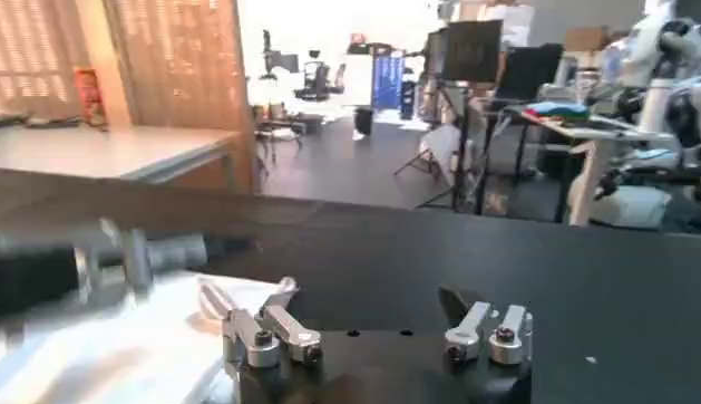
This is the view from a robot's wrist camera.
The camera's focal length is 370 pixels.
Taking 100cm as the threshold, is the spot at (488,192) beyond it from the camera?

Yes

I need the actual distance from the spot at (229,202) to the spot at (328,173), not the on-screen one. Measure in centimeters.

307.4cm

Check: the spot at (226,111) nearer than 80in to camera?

Yes

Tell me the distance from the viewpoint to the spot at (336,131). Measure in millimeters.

5851mm

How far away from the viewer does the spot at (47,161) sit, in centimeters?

98.2cm

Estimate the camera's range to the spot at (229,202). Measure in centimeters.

70.3cm

